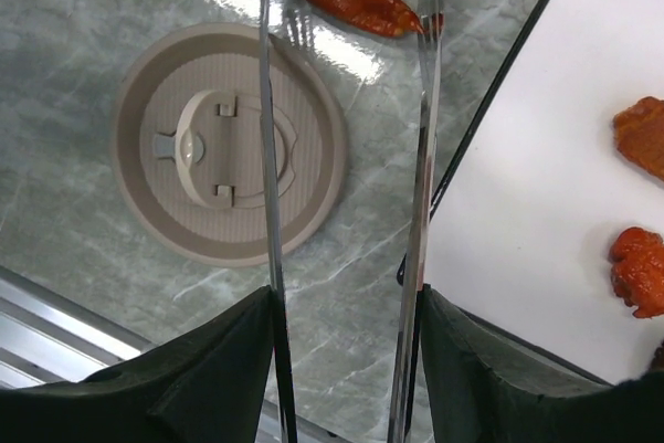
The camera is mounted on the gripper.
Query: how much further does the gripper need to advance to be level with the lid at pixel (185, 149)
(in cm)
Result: The lid at pixel (185, 149): 6.5 cm.
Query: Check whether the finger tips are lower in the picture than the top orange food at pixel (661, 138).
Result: Yes.
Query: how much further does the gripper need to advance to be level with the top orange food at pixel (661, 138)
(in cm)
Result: The top orange food at pixel (661, 138): 7.9 cm.
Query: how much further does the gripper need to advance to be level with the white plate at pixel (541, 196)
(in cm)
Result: The white plate at pixel (541, 196): 7.0 cm.
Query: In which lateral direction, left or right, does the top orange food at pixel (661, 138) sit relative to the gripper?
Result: Pretty sure it's right.
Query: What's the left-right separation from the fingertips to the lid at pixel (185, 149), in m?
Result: 0.070 m left, roughly.
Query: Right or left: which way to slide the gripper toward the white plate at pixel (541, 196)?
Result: From what I can see, right.
